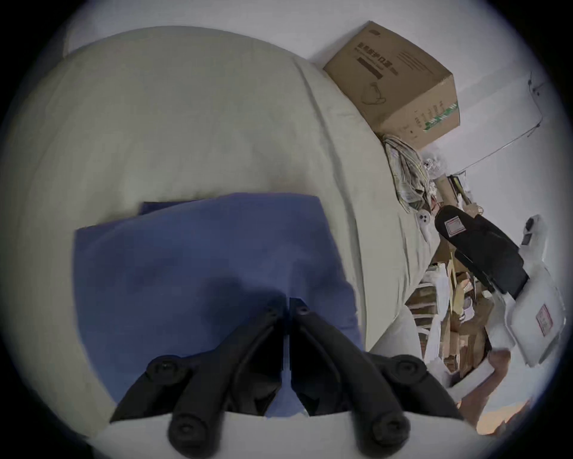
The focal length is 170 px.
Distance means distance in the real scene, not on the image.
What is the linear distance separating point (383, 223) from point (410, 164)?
0.44 m

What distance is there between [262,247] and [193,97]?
0.24 m

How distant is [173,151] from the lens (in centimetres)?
13.9

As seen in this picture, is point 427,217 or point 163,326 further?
point 427,217

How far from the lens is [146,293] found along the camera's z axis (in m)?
0.08

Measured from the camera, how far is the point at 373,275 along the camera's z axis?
0.24 m

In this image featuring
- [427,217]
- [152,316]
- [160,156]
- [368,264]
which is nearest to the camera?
[152,316]

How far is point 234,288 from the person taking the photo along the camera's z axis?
0.12 meters

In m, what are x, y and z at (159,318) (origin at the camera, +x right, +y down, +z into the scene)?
(-0.086, 0.060, 0.084)

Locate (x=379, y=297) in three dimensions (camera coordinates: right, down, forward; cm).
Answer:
(14.9, 10.8, 23.5)

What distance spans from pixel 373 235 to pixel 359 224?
0.138ft

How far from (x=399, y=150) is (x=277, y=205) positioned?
68.0 centimetres

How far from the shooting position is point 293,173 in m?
0.22

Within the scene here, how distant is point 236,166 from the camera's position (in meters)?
0.17

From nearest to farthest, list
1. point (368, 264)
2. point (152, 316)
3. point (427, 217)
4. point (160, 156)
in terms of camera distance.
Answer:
point (152, 316) → point (160, 156) → point (368, 264) → point (427, 217)

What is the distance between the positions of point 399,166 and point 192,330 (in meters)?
0.74

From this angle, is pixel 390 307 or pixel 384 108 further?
pixel 384 108

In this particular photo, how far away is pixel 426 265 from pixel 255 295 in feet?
2.02

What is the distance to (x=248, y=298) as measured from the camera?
119mm

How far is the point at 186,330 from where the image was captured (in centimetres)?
9.1

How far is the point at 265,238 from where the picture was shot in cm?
14.0

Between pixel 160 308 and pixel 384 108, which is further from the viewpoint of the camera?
pixel 384 108

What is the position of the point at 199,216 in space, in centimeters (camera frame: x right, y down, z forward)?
(-6.6, -1.0, 11.8)
